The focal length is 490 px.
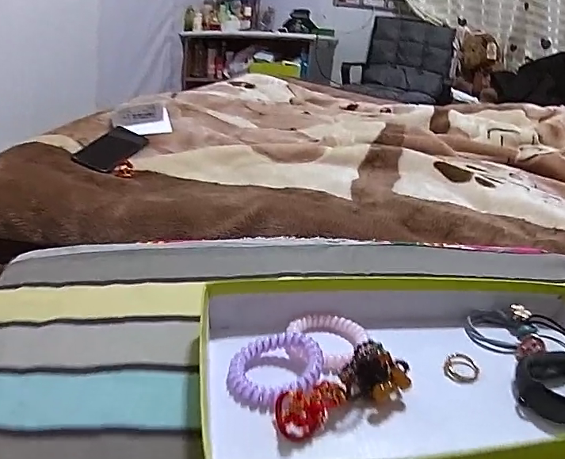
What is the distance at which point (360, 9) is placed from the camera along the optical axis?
8.564 ft

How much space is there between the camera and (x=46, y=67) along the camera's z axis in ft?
5.37

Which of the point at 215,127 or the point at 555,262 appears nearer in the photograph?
the point at 555,262

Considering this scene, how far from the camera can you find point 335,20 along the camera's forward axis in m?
2.66

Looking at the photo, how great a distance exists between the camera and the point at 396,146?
103.7 centimetres

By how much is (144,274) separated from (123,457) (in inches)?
7.29

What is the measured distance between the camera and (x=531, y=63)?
2.29 metres

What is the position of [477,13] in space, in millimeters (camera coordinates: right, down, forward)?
(991, -1254, 2358)

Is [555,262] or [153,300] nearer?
[153,300]

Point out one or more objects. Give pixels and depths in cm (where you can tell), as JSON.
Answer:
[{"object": "lilac coil hair tie", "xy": [275, 369]}, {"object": "pink coil hair tie", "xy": [328, 325]}, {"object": "black band", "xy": [560, 393]}, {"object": "striped cloth", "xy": [41, 393], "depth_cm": 24.9}, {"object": "dark phone", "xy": [110, 147], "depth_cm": 85.2}, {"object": "gold ring", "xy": [459, 367]}]

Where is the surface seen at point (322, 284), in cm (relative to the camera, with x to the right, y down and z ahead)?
(2.6, 3.6, 31.9)

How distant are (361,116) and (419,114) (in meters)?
0.17

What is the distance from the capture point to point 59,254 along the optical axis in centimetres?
40.5

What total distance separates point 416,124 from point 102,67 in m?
1.39

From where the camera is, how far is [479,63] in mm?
2306

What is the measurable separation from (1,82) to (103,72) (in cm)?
58.5

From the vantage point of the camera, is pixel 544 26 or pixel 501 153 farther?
pixel 544 26

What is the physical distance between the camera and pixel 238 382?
0.26 meters
